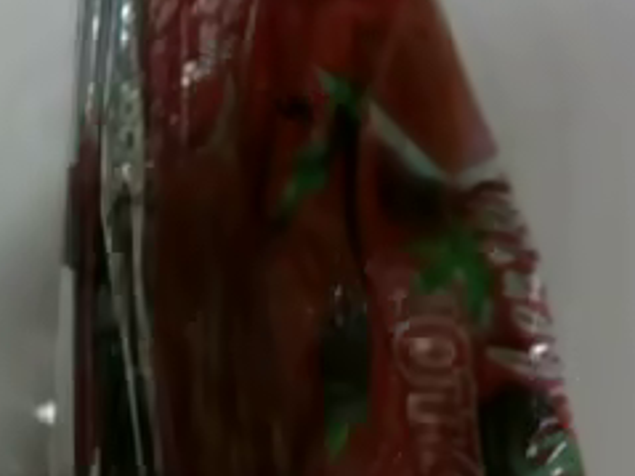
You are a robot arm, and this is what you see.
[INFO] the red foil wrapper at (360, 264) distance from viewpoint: 9.1 cm.
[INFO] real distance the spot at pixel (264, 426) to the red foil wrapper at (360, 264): 1.9 cm.
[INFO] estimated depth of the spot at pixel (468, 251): 9.3 cm.
